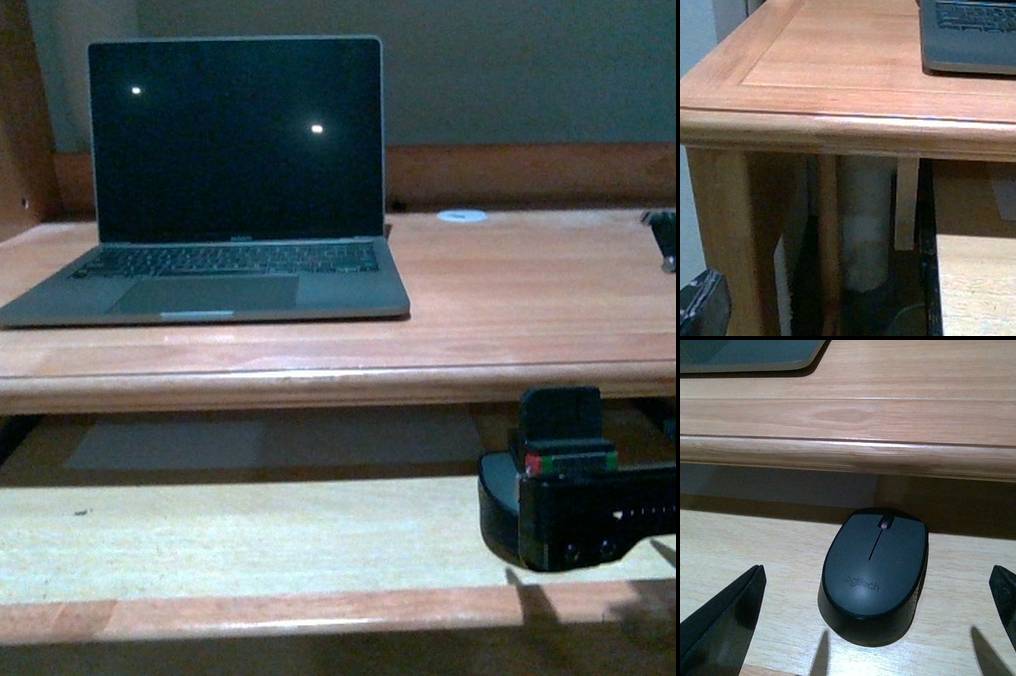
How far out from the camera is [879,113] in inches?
12.81

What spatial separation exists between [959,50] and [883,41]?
0.262 feet

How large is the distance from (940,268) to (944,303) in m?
0.032

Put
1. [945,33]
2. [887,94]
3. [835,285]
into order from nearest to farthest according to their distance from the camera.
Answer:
1. [887,94]
2. [945,33]
3. [835,285]

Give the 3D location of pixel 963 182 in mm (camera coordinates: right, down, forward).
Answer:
(88, 11, 406)

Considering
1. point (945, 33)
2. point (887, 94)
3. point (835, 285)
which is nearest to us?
point (887, 94)

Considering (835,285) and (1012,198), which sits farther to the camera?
(835,285)

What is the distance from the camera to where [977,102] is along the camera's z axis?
13.35 inches

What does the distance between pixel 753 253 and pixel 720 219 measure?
35 millimetres

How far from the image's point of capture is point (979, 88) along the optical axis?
36.2cm

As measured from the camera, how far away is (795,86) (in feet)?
1.207

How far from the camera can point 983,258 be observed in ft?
1.071

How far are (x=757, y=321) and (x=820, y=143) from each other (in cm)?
16.7

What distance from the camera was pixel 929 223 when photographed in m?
0.369

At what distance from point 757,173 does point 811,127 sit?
73 mm

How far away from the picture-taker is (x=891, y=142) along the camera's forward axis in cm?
32.1

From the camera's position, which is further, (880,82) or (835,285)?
(835,285)

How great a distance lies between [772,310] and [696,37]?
31.7 cm

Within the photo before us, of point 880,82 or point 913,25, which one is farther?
point 913,25

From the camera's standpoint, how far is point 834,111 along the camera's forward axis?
0.330 m

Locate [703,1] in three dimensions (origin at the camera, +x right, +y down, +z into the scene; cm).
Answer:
(-14.8, -17.2, 58.4)

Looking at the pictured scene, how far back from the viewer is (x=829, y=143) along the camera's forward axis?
329mm

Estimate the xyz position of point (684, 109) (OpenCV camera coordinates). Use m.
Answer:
(-0.096, -0.034, 0.333)
